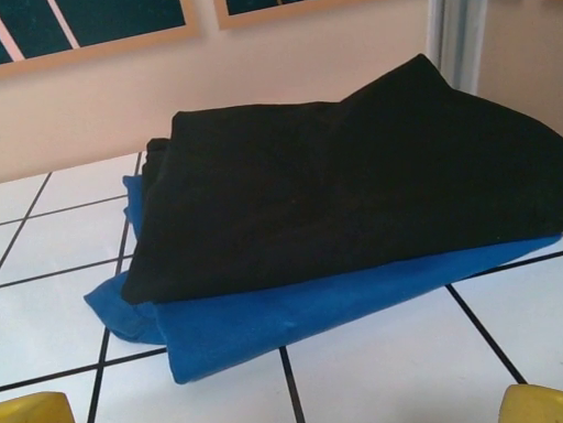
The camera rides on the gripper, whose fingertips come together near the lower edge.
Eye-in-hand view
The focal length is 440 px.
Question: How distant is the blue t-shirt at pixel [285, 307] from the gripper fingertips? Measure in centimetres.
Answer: approx. 13.9 centimetres

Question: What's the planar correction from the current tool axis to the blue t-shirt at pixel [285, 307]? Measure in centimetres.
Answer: right by 0.4 centimetres; down by 5.7 centimetres

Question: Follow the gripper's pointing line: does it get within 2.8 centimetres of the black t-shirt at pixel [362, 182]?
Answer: no

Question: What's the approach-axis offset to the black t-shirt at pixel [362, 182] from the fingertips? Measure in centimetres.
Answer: approx. 20.4 centimetres

